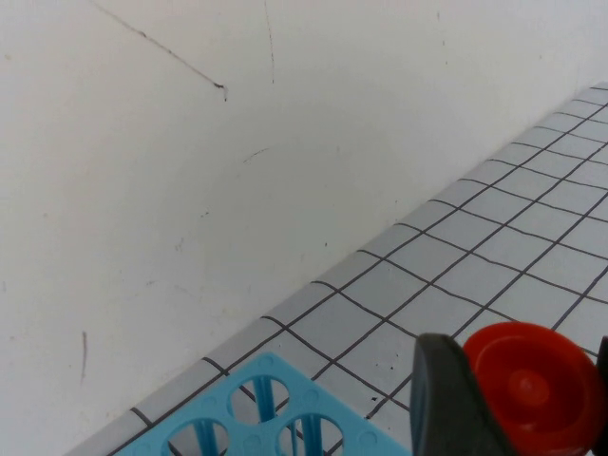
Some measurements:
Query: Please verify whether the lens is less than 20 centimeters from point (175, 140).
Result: no
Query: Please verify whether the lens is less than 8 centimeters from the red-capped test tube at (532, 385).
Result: no
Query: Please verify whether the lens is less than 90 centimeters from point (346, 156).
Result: yes
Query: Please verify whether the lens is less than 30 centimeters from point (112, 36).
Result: yes
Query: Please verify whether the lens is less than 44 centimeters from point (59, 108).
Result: yes
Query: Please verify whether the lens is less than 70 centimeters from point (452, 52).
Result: yes
